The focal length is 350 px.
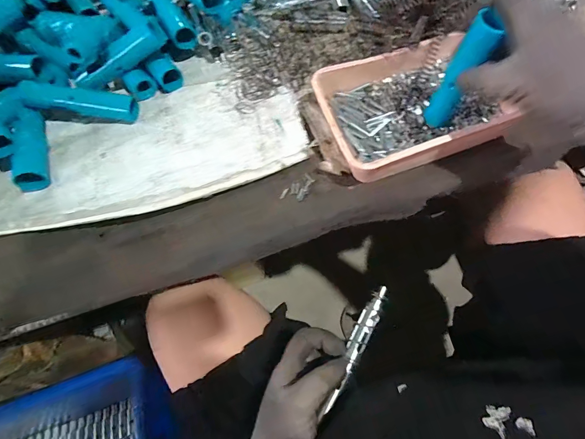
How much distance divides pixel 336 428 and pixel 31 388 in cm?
48.9

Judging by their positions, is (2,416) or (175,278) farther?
(2,416)

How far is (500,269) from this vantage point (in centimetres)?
42.1

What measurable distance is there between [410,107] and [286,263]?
2.040 feet

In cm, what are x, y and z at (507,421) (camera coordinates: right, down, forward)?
(13.6, 12.8, 21.1)

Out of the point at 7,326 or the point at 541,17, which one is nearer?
the point at 541,17

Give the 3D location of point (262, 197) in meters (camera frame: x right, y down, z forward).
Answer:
(-0.029, -0.022, 0.366)

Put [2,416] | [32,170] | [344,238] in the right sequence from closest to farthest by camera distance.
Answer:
[32,170], [2,416], [344,238]

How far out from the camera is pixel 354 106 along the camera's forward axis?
399 mm

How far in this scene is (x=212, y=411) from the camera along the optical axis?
0.376 metres

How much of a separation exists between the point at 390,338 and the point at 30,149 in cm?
76.8

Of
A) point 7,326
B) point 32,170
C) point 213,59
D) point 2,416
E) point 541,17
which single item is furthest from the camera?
point 2,416

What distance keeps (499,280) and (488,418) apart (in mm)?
244

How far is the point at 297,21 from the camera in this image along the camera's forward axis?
0.467 meters

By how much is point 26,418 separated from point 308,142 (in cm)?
60.3

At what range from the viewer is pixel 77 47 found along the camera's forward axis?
1.329 feet

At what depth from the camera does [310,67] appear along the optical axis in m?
0.442

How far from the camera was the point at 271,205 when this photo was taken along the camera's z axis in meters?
0.365

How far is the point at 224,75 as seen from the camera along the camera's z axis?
460 mm

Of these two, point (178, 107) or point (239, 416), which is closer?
point (239, 416)

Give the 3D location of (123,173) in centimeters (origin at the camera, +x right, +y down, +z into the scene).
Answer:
(-18.5, -5.1, 41.0)

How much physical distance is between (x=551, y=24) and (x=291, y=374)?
0.357 m

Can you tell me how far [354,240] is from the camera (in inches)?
36.35
